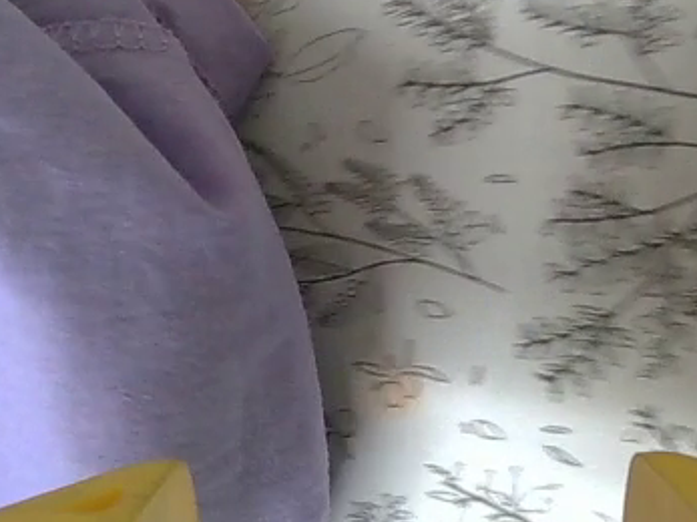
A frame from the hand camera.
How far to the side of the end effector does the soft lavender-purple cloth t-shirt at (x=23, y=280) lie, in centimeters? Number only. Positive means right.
-5.6
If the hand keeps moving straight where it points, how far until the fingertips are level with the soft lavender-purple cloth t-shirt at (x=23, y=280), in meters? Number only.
0.029
